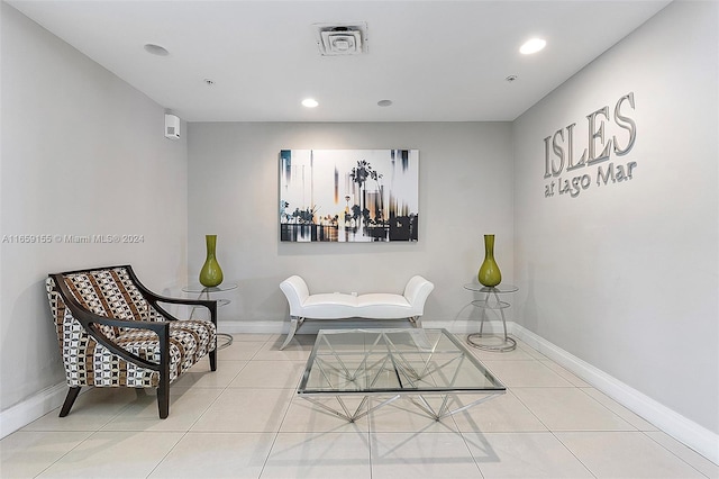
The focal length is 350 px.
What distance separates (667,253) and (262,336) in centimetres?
367

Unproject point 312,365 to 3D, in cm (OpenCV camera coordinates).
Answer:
(-29, 79, 217)

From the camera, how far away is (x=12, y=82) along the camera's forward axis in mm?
2062

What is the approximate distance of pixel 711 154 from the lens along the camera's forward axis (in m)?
1.82

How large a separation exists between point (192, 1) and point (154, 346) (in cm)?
210

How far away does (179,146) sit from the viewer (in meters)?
3.97

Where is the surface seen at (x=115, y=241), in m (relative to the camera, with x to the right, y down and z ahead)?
(-2.07, 0.01, 2.94)

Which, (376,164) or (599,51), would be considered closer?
(599,51)

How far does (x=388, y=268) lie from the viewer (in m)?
4.12

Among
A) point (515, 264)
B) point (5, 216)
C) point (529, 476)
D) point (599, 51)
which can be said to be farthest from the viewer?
point (515, 264)

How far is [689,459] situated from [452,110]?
3.28 metres

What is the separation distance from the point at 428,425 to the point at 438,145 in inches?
121

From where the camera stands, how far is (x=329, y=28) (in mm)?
2264

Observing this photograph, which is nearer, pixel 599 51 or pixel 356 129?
pixel 599 51

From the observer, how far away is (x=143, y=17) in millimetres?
2137

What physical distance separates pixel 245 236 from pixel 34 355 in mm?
2195

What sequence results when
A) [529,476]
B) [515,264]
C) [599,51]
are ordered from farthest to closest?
[515,264] → [599,51] → [529,476]

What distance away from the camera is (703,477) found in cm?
167

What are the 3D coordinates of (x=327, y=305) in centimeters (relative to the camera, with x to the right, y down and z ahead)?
(-32, 66, 347)

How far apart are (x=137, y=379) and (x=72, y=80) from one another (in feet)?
7.08

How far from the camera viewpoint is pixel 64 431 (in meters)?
2.06

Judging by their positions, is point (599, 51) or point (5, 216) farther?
point (599, 51)

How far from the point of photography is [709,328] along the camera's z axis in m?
1.83
